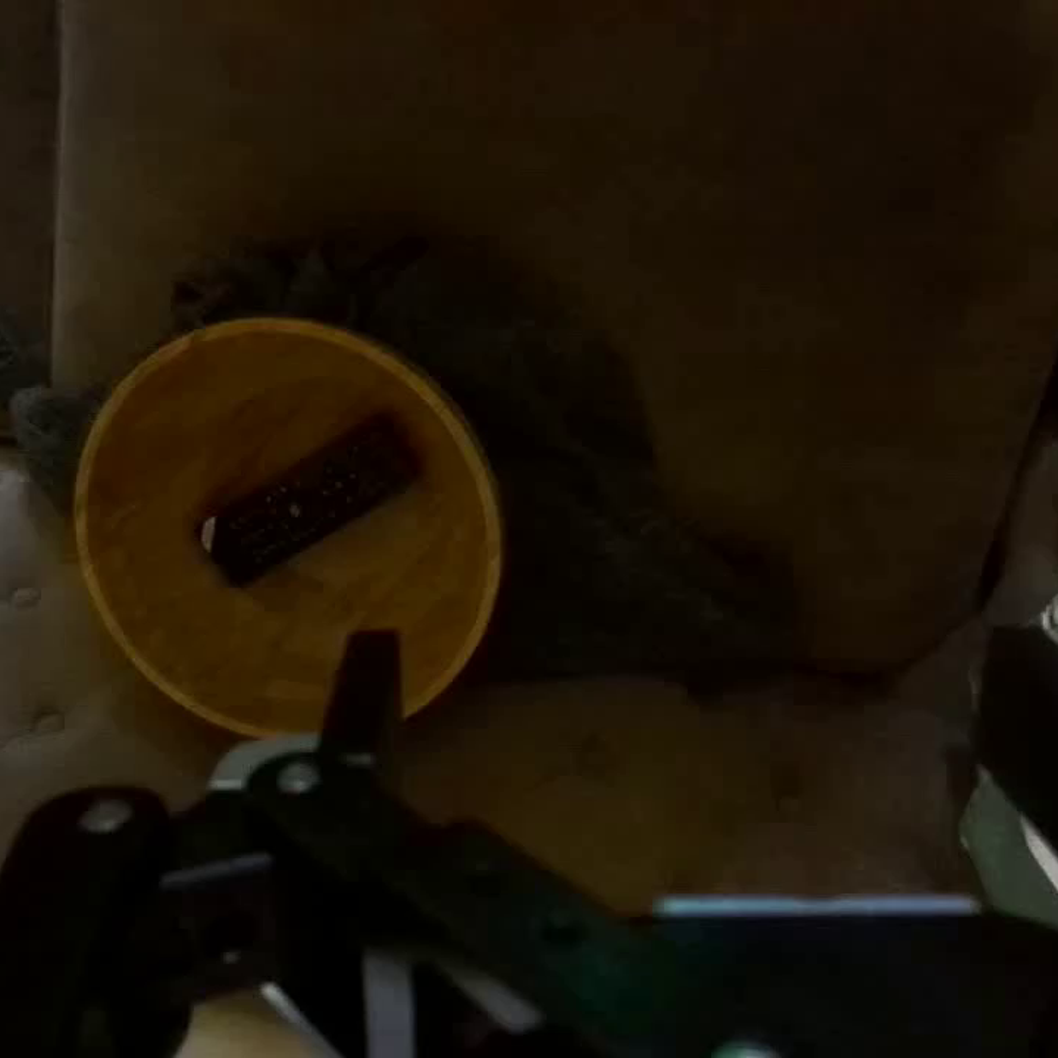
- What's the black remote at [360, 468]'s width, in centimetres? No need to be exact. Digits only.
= 5
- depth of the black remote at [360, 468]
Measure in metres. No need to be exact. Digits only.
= 0.76
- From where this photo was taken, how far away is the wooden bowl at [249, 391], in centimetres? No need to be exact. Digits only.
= 76
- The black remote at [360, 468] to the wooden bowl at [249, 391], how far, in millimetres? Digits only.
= 94
